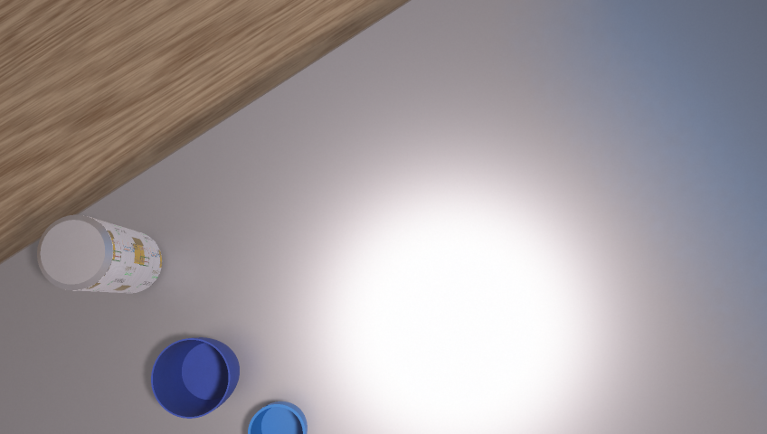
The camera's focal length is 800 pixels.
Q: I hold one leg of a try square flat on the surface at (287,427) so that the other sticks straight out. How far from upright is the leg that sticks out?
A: 0°.
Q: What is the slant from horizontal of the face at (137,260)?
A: 90°.
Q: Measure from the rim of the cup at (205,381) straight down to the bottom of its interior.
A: 6.9 centimeters.
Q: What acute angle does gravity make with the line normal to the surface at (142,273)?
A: 90°.
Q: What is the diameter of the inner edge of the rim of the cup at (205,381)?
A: 5.8 centimeters.
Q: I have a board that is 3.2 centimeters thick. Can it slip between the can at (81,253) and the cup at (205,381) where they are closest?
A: Yes.
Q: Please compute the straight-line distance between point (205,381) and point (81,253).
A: 17.5 centimeters.
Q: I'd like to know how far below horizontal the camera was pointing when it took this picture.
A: 84°.
